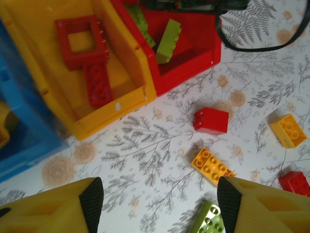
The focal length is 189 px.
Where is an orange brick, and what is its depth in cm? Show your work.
Pixel: (211, 166)
Edges: (205, 176), (220, 160)
Size in pixels = √((220 - 205)² + (176 - 160)²) = 22 px
Actual size ≈ 3.2 cm
Distance from the camera = focal length × actual size / size in pixels = 189 × 3.2 / 22 = 27.5 cm
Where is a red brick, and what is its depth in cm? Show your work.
Pixel: (211, 120)
Edges: (194, 117), (227, 124)
Size in pixels = √((227 - 194)² + (124 - 117)²) = 34 px
Actual size ≈ 5.1 cm
Distance from the camera = focal length × actual size / size in pixels = 189 × 5.1 / 34 = 28.3 cm
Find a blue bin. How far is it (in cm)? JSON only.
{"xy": [19, 141], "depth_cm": 24.9}
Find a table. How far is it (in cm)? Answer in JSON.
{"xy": [145, 146], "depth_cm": 27.9}
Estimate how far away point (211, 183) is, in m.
0.283
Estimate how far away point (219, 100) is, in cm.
31.6
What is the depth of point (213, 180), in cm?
26.5
